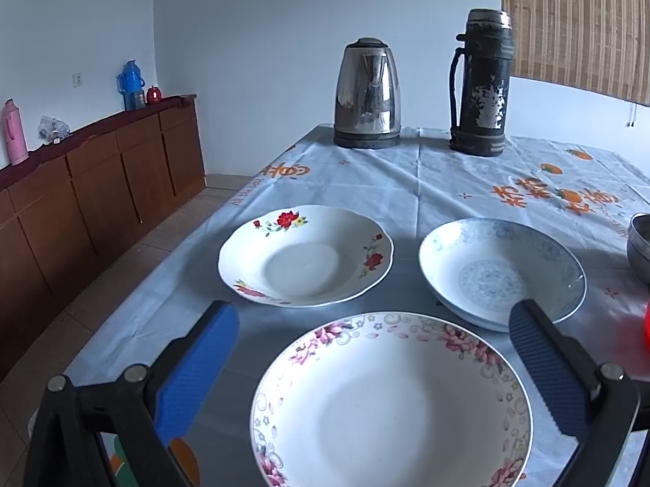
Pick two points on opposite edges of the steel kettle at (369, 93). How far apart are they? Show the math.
Physical span: about 14.3 cm
Endpoints: (336, 93), (399, 93)
Span in pixels = 399 - 336 = 63 px
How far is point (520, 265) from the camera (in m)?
0.339
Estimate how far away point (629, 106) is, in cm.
161.7
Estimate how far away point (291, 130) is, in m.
2.152
